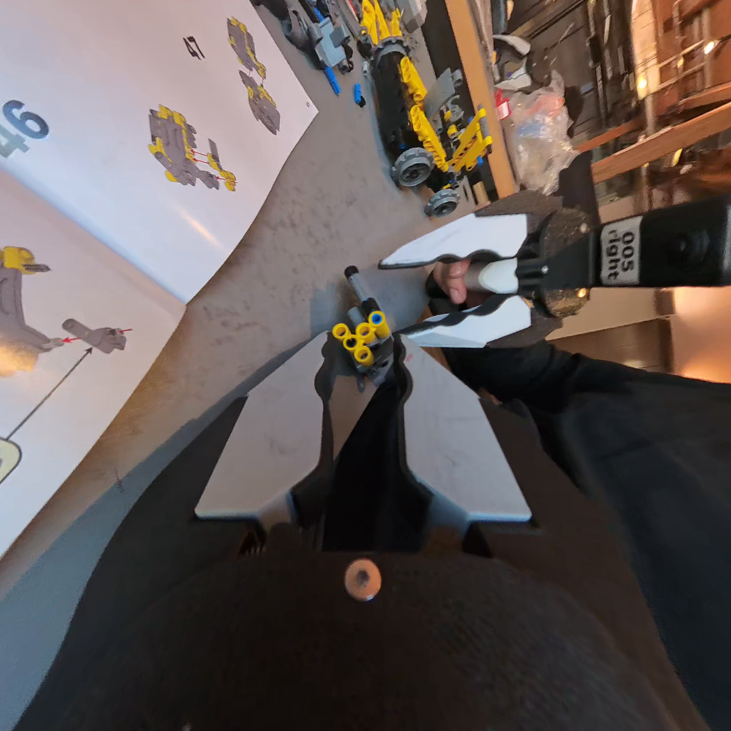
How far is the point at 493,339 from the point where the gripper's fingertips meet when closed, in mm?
97

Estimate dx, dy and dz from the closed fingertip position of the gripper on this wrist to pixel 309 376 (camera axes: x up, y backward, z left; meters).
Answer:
(-0.019, 0.049, 0.018)

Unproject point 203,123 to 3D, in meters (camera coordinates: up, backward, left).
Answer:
(0.091, -0.115, 0.061)

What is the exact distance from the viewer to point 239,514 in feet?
0.207

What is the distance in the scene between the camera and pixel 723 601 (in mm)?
164

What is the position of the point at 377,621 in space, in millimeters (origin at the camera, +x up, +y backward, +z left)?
(-38, -45, -2)

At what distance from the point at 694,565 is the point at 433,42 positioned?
880mm

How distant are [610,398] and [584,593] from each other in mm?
304

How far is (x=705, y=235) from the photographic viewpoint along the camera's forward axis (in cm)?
14.9

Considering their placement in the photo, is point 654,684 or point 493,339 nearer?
point 654,684

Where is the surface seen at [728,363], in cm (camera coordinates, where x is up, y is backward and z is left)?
(2.7, -401.4, -474.6)

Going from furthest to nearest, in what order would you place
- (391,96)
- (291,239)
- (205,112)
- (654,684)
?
(391,96) → (291,239) → (205,112) → (654,684)

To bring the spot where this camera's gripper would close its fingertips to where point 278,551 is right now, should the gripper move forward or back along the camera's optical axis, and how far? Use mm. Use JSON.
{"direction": "back", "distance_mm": 96}

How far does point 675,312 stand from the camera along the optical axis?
4.454m

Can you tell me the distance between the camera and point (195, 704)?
0.038 metres

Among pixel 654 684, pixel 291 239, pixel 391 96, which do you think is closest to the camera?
pixel 654 684

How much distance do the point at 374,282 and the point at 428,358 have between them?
126mm

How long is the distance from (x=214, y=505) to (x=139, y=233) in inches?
3.24

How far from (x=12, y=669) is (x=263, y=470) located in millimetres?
61

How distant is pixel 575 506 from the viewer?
65 mm

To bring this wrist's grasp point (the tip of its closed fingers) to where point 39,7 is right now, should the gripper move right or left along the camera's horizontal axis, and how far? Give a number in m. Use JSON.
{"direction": "left", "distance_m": 0.081}

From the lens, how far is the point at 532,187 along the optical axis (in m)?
0.926

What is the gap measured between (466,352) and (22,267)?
0.386 m

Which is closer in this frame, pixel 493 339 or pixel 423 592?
pixel 423 592

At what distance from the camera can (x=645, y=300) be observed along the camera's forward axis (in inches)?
181.87

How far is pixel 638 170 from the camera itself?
4796mm
